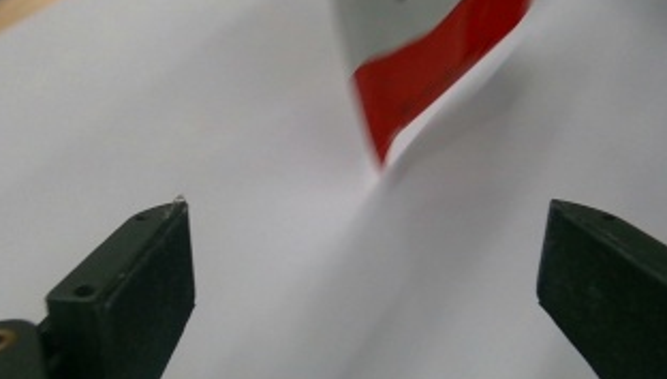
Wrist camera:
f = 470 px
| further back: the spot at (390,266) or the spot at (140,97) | The spot at (140,97) |
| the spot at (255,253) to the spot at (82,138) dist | 0.14 m |
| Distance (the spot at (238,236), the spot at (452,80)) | 0.13 m |
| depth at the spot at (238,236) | 0.23 m |
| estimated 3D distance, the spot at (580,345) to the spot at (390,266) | 0.13 m |
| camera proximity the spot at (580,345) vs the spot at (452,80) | The spot at (580,345) |
